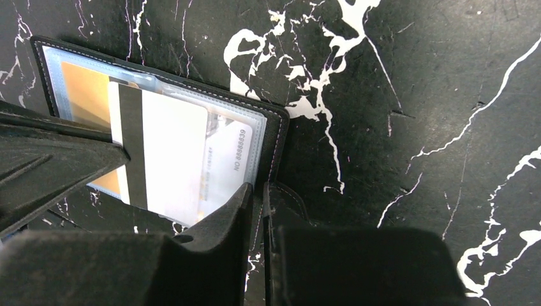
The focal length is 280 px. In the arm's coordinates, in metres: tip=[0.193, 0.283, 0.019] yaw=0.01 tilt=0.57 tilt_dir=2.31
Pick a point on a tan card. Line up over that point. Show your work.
Tan card: at (86, 95)
Spot straight below the gripper: (257, 187)
Offset right in the image: about -0.105 m
Offset up in the image: about 0.043 m
Image right, in the arm's axes = (cos(yaw), sin(yaw)) = (cos(0.01), sin(0.01)) = (1.000, 0.010)
Image up, in the arm's axes = (-sin(yaw), cos(yaw)) = (-0.010, 1.000)
Move = offset right * image right + offset up * image up = -0.105 * (1.000, 0.010) + 0.043 * (-0.010, 1.000) = (-0.105, 0.042) m
New position = tip + move = (0.193, 0.283) + (-0.105, 0.042) = (0.088, 0.325) m
Distance to move = sqrt((-0.105)^2 + 0.042^2) = 0.113 m
Lined up before the move (within 0.02 m)? 0.113 >= 0.02, so no
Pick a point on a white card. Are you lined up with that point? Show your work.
White card: at (172, 153)
Spot straight below the gripper: (257, 187)
Offset right in the image: about -0.048 m
Offset up in the image: about 0.015 m
Image right, in the arm's axes = (cos(yaw), sin(yaw)) = (cos(0.01), sin(0.01)) = (1.000, 0.010)
Image up, in the arm's axes = (-sin(yaw), cos(yaw)) = (-0.010, 1.000)
Move = offset right * image right + offset up * image up = -0.048 * (1.000, 0.010) + 0.015 * (-0.010, 1.000) = (-0.048, 0.015) m
New position = tip + move = (0.193, 0.283) + (-0.048, 0.015) = (0.145, 0.298) m
Distance to move = sqrt((-0.048)^2 + 0.015^2) = 0.050 m
Lined up (within 0.02 m)? 0.050 >= 0.02, so no
